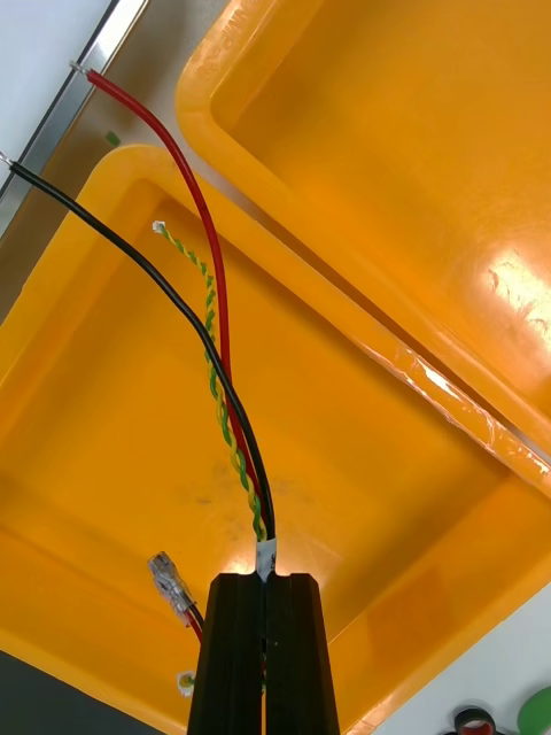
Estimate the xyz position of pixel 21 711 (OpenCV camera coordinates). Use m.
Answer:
(-0.211, 0.297, 0.386)

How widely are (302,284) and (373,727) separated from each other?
1.010 ft

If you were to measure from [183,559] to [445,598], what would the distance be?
0.624 feet

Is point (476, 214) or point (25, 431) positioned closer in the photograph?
point (476, 214)

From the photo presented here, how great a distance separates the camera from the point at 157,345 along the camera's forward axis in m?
0.29

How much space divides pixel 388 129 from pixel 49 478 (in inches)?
12.40

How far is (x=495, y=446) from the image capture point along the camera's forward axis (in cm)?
24.5

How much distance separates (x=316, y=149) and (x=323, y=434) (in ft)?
0.59

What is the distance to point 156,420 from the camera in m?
0.31

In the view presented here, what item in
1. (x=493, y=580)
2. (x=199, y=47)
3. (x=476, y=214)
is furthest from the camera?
(x=493, y=580)

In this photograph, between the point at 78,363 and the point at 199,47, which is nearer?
the point at 199,47

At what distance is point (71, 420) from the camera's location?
306mm

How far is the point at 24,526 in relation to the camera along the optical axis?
33.2 cm

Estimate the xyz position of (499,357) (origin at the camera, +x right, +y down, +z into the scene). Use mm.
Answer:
(155, -6, 298)

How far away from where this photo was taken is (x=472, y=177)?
26.2 centimetres

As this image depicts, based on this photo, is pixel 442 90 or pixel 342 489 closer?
pixel 442 90

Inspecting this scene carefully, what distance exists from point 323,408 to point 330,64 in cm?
20.2

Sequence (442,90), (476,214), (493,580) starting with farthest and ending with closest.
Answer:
(493,580)
(476,214)
(442,90)

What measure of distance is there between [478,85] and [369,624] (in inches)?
14.64

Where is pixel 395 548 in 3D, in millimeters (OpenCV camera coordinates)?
(99, 138, 343)

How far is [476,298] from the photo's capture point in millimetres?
285

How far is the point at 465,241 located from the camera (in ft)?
0.90

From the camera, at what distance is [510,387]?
0.787ft
